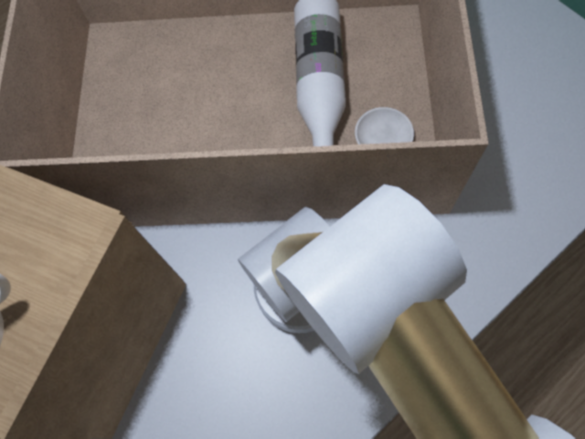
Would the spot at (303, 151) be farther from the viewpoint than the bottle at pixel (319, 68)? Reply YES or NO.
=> NO
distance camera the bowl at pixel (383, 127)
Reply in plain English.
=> Looks like 905 mm.
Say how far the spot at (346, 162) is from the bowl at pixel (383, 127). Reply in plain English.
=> Roughly 247 mm.
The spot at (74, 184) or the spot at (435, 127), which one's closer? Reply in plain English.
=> Going with the spot at (74, 184).
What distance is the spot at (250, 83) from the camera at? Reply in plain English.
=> 953 mm from the camera.
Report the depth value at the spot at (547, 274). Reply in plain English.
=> 1442 mm, roughly.
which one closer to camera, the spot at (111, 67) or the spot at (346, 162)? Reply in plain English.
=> the spot at (346, 162)
